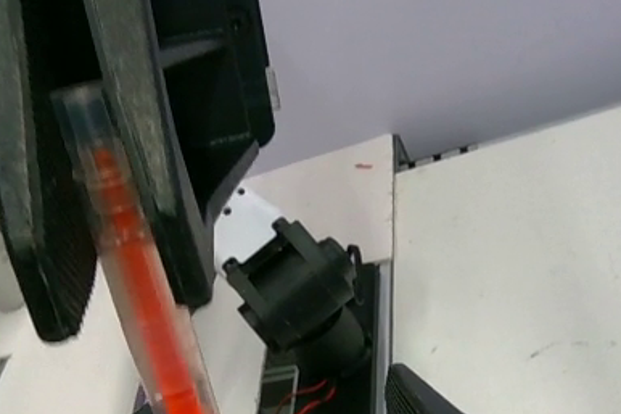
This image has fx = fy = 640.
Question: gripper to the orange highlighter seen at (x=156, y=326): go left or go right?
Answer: left

